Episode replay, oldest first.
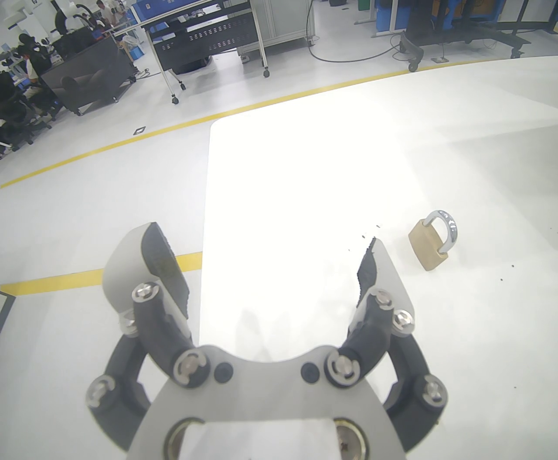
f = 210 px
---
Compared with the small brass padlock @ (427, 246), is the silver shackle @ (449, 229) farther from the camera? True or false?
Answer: False
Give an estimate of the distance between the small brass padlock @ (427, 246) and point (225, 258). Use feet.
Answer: 0.7 ft
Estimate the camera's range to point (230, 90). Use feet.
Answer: 7.1 ft
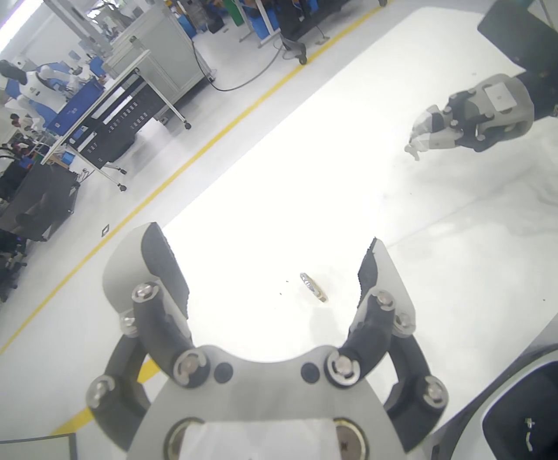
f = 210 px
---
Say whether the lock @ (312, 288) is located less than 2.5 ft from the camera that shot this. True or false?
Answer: True
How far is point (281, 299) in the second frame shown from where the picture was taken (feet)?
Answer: 1.1 ft
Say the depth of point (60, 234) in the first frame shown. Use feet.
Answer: 4.9 ft
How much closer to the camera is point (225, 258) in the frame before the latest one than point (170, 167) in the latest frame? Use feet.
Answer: 6.1 ft
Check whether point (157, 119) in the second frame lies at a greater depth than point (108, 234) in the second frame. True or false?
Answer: True
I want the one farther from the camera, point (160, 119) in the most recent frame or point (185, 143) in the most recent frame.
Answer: Point (160, 119) in the most recent frame
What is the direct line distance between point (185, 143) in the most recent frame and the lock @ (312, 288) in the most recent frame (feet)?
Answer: 7.7 ft
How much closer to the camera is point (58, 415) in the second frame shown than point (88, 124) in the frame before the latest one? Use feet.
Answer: 3.8 ft
